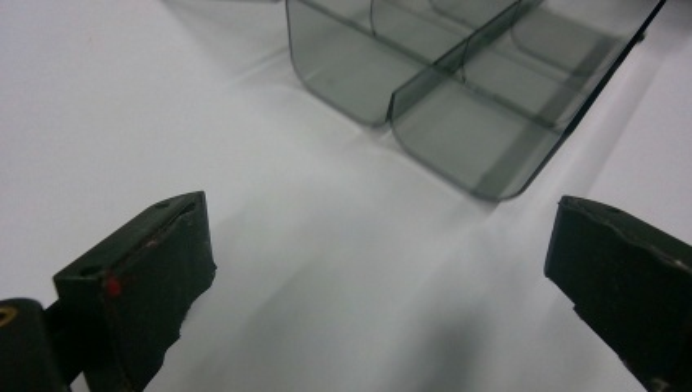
box position in the image: (456, 123)
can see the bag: False
closest between the spot at pixel (498, 71) and the spot at pixel (186, 340): The spot at pixel (186, 340)
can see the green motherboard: False
